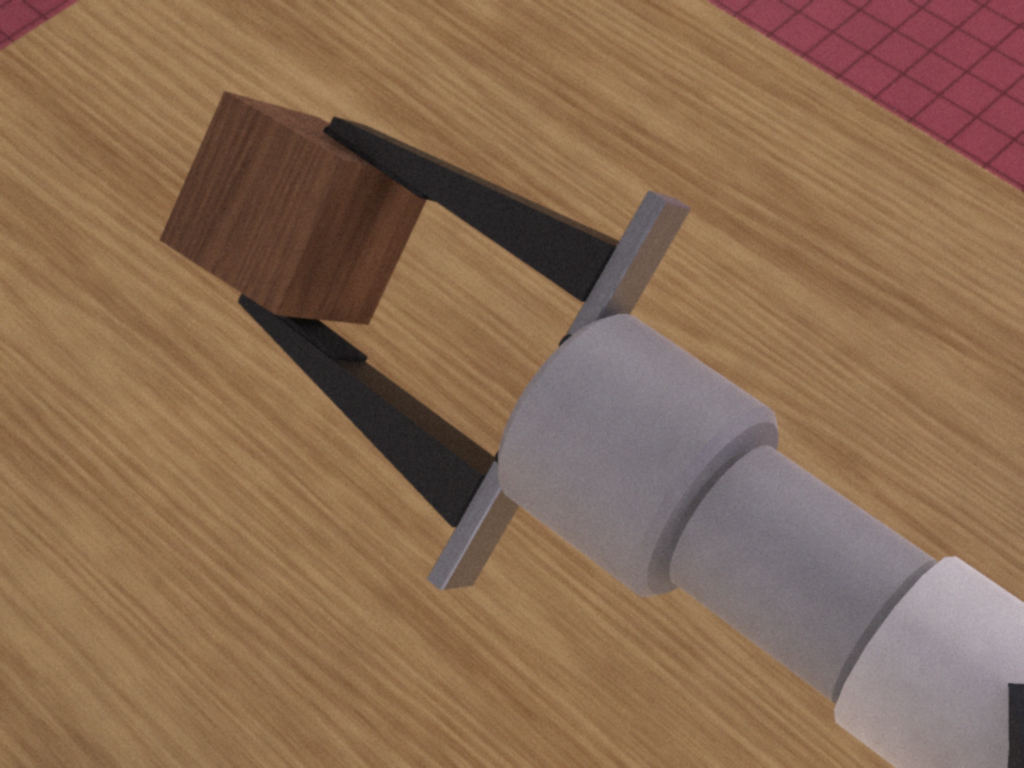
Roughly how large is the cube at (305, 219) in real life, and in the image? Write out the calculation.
Real span ≈ 6.6 cm
Endpoints: (191, 166), (397, 262)
Apparent span = √((397 - 191)² + (262 - 166)²) = 227 px
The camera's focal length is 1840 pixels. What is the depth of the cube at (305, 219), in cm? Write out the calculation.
Depth = focal length × real span / apparent span = 1840 × 6.6 / 227 = 53.5 cm
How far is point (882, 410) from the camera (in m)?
0.596
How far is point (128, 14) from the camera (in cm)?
72.1
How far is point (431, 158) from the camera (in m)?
0.508
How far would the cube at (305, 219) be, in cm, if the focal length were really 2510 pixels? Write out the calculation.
Depth = focal length × real span / apparent span = 2510 × 6.6 / 227 = 73.0 cm
